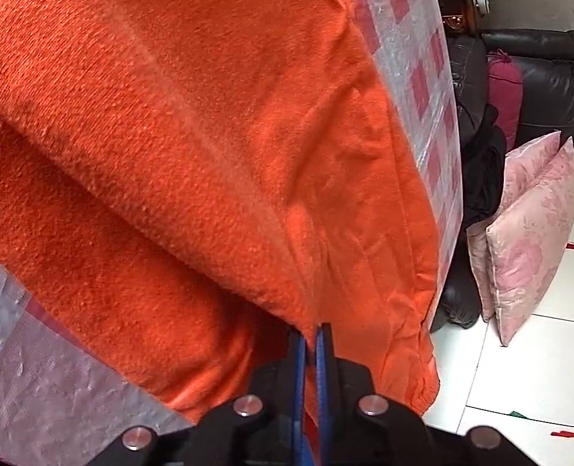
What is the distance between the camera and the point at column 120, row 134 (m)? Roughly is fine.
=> 0.07 meters
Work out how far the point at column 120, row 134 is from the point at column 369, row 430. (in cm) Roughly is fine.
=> 9 centimeters
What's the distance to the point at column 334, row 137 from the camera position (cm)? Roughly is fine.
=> 19 centimeters
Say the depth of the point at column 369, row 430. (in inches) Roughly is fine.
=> 3 inches
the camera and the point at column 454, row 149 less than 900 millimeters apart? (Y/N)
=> Y
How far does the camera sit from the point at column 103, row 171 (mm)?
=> 76 millimeters
